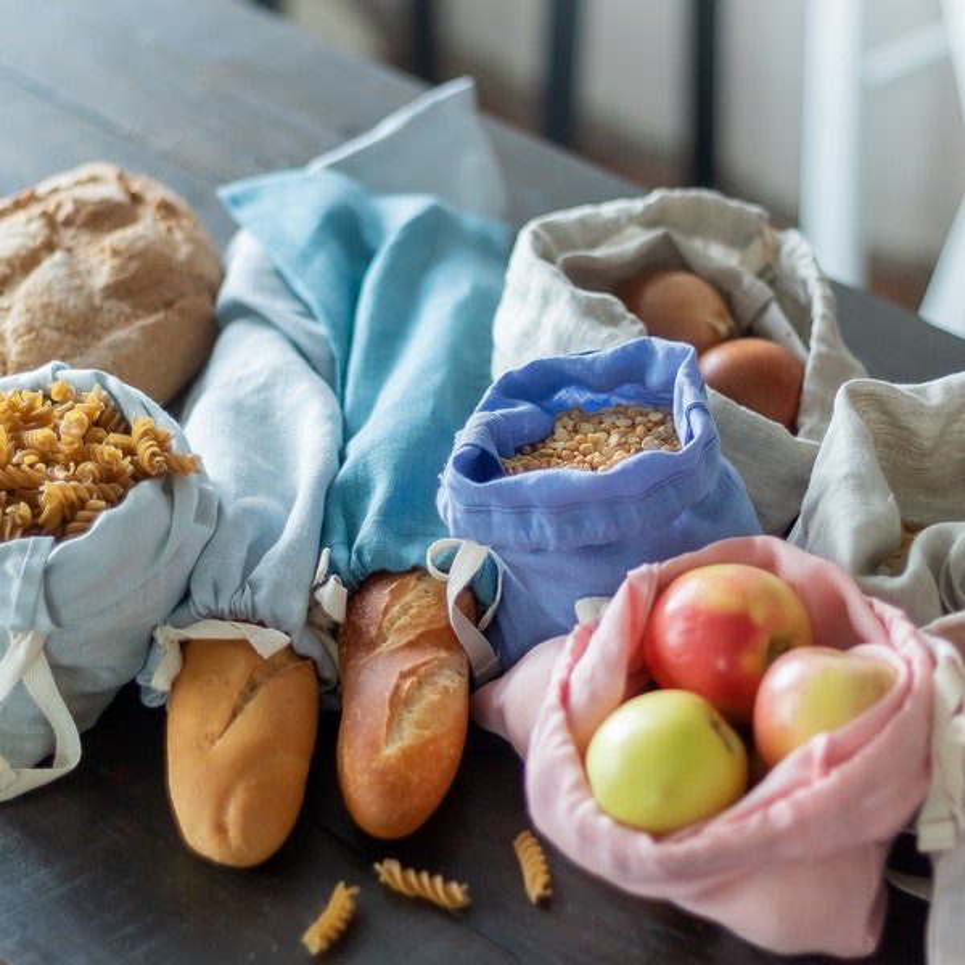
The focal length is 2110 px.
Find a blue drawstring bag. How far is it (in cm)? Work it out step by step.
Position in the image: (583, 505)
Edges: (489, 624), (705, 390)
Size in pixels = √((705 − 489)² + (624 − 390)²) = 318 px
Real size ≈ 15.4 cm
Depth = focal length × real size / size in pixels = 2110 × 15.4 / 318 = 102.2 cm
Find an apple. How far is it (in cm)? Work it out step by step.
Position in the image: (722, 632)
Edges: (648, 669), (796, 595)
Size in pixels = √((796 − 648)² + (669 − 595)²) = 165 px
Real size ≈ 7.5 cm
Depth = focal length × real size / size in pixels = 2110 × 7.5 / 165 = 95.9 cm
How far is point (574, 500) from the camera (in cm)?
98.5
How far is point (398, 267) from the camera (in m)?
1.313
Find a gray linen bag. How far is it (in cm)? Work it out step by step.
Position in the image: (727, 259)
Edges: (528, 224), (833, 394)
Size in pixels = √((833 − 528)² + (394 − 224)²) = 349 px
Real size ≈ 20.4 cm
Depth = focal length × real size / size in pixels = 2110 × 20.4 / 349 = 123.3 cm
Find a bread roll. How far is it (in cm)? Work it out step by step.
Position in the image: (399, 702)
Edges: (393, 837), (412, 570)
Size in pixels = √((412 − 393)² + (837 − 570)²) = 268 px
Real size ≈ 13.2 cm
Depth = focal length × real size / size in pixels = 2110 × 13.2 / 268 = 103.9 cm
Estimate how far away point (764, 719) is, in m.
0.935
